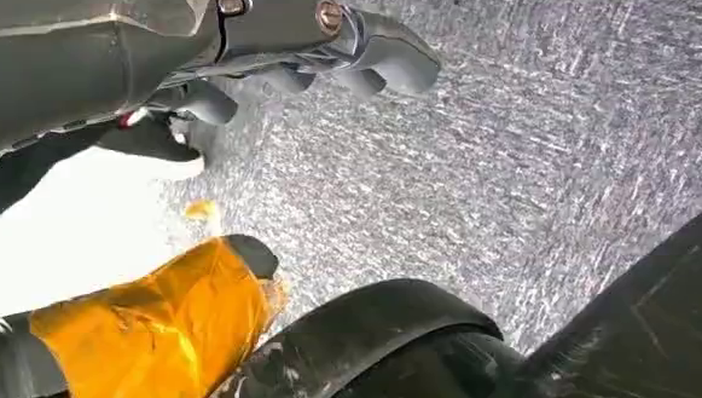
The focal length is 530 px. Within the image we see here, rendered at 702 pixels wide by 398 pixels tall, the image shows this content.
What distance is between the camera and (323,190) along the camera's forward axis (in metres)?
0.771

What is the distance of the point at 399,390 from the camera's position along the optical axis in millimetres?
91

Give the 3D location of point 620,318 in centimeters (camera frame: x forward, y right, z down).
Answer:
(9.6, 4.7, 2.1)

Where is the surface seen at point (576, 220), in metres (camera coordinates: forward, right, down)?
(0.575, 0.233, 0.023)

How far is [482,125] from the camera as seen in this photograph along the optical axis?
2.048 ft

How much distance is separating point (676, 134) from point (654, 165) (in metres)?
0.032

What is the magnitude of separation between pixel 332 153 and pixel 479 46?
24.3 cm

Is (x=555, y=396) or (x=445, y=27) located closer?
(x=555, y=396)

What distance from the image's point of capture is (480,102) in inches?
24.58

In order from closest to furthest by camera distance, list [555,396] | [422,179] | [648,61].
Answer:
1. [555,396]
2. [648,61]
3. [422,179]

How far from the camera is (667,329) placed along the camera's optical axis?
0.093 meters

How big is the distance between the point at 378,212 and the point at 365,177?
0.052 m

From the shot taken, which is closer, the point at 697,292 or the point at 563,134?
the point at 697,292

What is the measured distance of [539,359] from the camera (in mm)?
91

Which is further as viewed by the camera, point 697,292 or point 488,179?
point 488,179

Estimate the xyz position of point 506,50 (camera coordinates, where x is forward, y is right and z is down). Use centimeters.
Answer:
(60.2, 16.8, -16.2)

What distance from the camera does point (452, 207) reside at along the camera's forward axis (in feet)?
2.135

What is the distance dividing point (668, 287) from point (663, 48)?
493 millimetres

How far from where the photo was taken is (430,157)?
66.5 cm

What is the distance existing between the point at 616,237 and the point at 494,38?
249mm

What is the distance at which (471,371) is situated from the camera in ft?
0.317

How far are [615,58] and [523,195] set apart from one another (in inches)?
6.25

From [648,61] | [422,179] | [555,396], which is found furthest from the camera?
[422,179]
